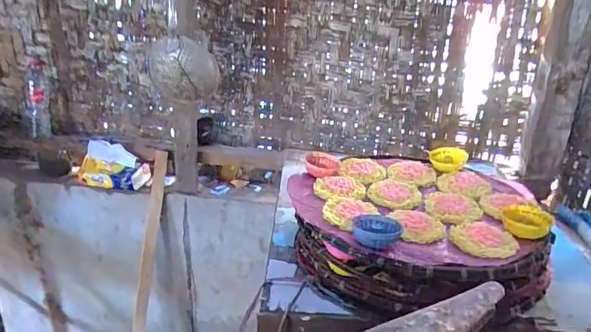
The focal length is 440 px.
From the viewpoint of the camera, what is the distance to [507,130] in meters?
1.274

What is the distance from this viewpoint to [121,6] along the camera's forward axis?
4.019ft

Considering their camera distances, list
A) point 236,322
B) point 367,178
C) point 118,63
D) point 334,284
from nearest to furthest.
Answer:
point 334,284 < point 367,178 < point 118,63 < point 236,322

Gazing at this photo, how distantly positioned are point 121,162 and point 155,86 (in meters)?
0.249

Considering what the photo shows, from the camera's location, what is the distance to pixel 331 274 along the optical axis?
578 millimetres

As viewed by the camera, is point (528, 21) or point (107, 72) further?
point (107, 72)

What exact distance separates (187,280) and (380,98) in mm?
846

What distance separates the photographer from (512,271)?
503 millimetres

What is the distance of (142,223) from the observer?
1.365m

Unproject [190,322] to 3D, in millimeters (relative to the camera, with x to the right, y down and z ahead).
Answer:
(-362, 537, 1500)

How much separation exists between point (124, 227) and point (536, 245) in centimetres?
117.9

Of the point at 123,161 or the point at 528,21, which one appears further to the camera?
the point at 123,161

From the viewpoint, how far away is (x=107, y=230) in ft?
4.502

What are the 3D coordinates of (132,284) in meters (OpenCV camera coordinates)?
(-0.526, 0.383, 1.405)

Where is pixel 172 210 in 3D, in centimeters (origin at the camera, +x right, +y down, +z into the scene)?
(-37.8, 13.8, 134.8)

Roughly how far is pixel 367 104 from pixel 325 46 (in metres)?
0.219

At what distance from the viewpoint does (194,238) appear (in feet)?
4.579

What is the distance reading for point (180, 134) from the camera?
1.319 m

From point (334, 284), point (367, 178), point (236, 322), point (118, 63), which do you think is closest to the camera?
point (334, 284)

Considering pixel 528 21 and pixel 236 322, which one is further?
pixel 236 322

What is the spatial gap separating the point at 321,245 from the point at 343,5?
0.853 m

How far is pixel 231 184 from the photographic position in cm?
139.1

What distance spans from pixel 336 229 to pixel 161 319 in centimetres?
118.8
